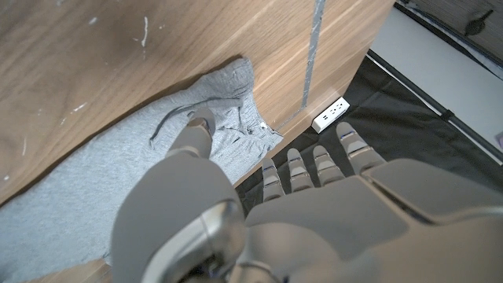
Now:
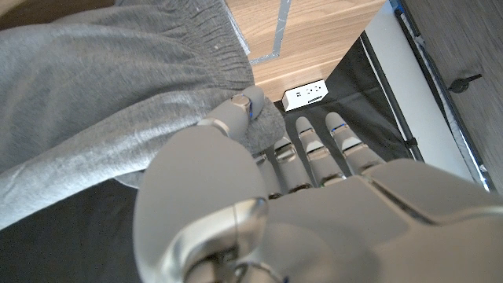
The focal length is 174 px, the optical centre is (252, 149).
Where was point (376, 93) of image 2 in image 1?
[393, 86]
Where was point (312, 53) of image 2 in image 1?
[329, 90]
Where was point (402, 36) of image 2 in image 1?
[393, 10]
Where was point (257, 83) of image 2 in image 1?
[293, 127]
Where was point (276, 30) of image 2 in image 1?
[303, 96]
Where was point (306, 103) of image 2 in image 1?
[333, 120]
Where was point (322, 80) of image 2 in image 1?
[341, 97]
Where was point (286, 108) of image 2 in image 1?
[318, 131]
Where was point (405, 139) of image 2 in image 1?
[440, 114]
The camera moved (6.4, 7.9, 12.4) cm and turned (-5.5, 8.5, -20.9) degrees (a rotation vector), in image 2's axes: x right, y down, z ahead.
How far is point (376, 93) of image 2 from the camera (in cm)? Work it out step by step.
In image 1: (393, 86)
Lens distortion: small
Corrected for the turn = (393, 86) rotated by (5.5, -8.5, 20.9) degrees = (372, 121)
Shift in y = 121 - 93 = 28 px
Pixels from centre = 121 - 149 = -28 px
Depth = (focal length · move down - pixels from centre · move ahead) / shift = (174 · 7.9 - (-28) · 12.4) / 28 = (1374.6 - (-347.2)) / 28 = 1721.8 / 28 = 61.5 cm
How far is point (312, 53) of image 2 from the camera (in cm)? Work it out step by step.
In image 1: (329, 90)
Lens distortion: small, but non-square pixels can throw off triangulation
Estimated depth ≈ 42.7 cm
